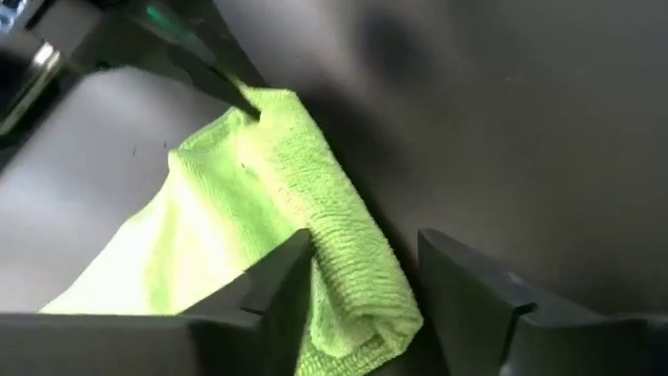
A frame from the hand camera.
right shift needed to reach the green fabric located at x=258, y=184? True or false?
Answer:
false
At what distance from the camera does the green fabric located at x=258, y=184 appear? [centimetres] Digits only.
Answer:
15.8
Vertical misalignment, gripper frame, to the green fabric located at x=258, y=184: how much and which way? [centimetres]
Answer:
up 0.4
